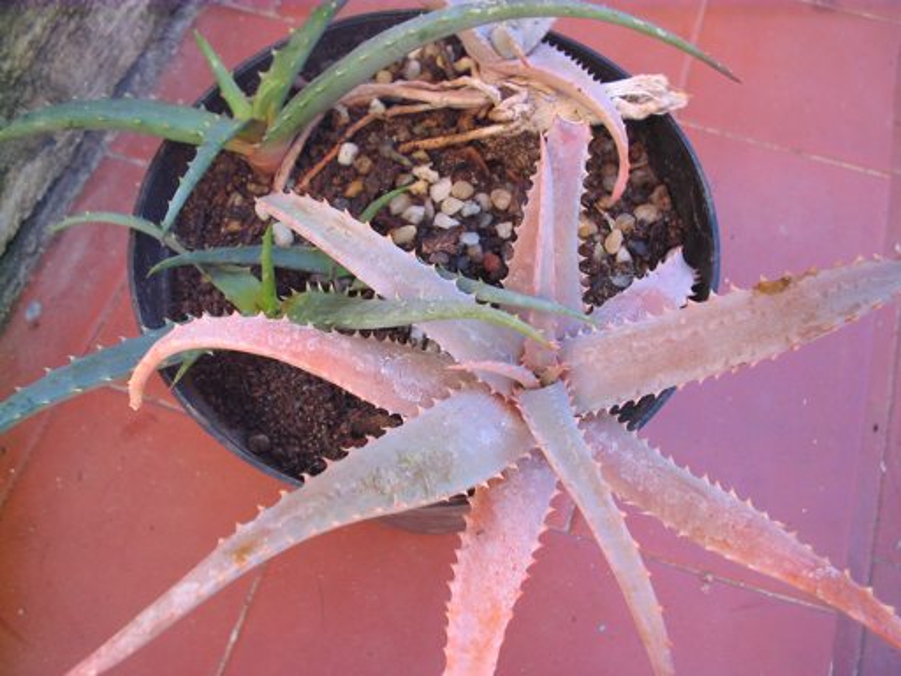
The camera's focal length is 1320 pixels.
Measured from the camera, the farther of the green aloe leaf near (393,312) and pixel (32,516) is pixel (32,516).
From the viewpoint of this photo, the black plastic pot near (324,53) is 63.0 cm away.
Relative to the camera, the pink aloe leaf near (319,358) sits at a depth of 48.0 cm.
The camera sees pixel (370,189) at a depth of 61.7 cm.
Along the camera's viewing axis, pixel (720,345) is 47.7 cm out.
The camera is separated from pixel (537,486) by 48.6 cm.
